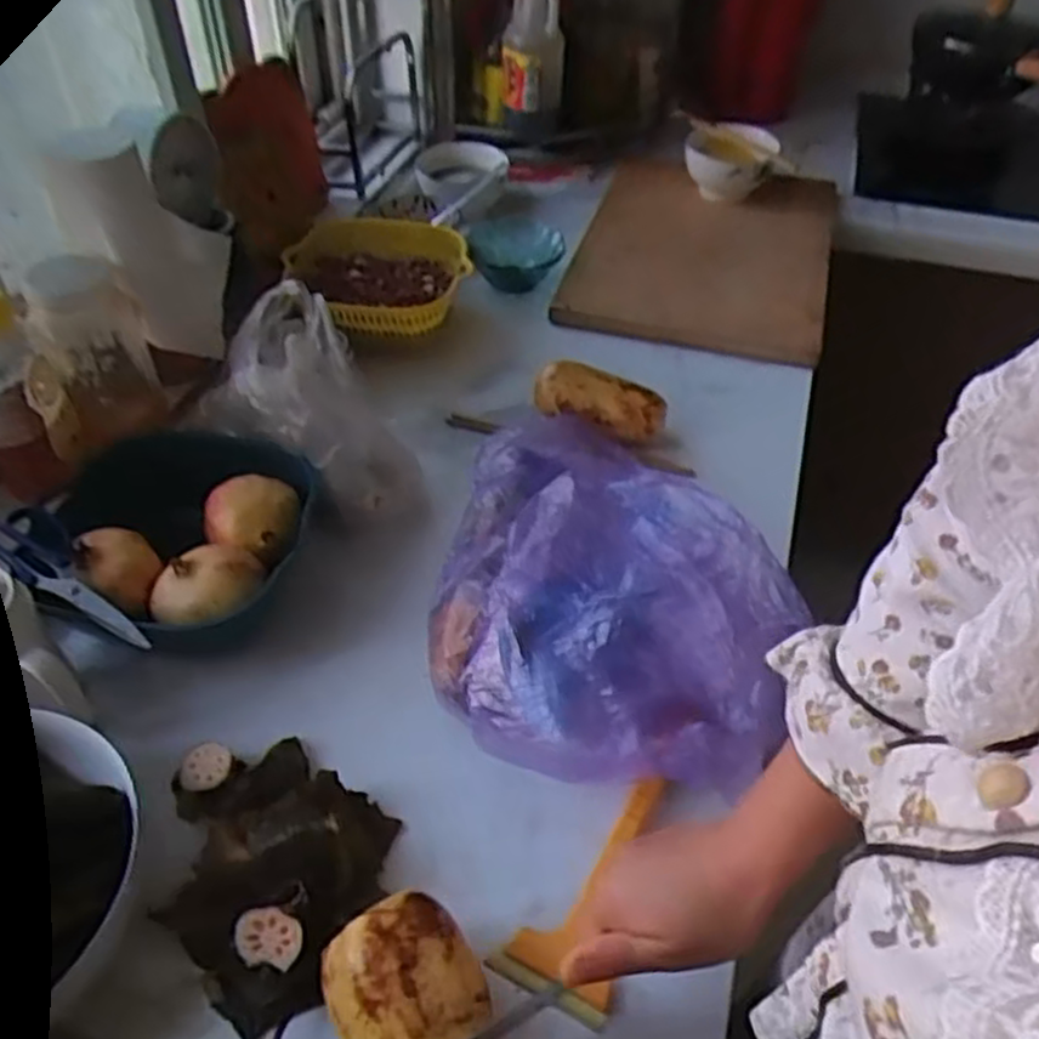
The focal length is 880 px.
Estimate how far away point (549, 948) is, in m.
0.554
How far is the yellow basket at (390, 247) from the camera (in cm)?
95.9
